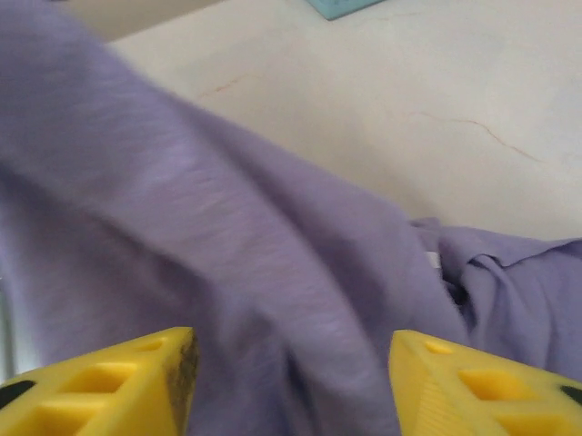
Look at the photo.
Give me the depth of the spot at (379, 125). 37.6 centimetres
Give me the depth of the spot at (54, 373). 6.7 centimetres
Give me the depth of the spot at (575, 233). 28.9 centimetres
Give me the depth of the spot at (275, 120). 39.9 centimetres
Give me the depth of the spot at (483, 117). 36.5 centimetres
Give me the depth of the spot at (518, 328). 19.1 centimetres
